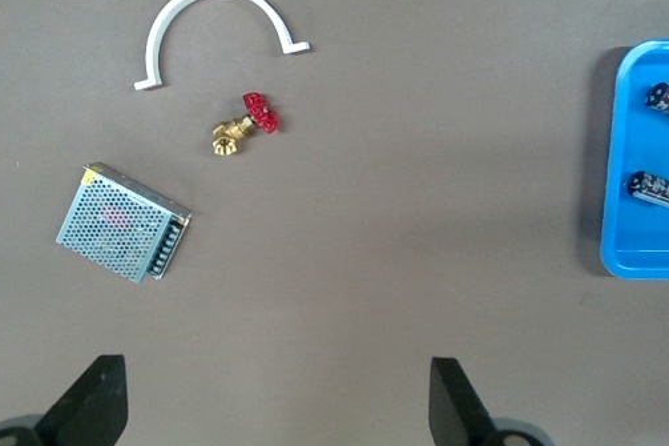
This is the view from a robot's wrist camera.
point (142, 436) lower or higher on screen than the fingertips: lower
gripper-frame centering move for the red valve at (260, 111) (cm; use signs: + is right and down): [-4.4, -11.3]
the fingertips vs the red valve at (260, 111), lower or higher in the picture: lower
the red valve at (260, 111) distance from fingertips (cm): 42.1
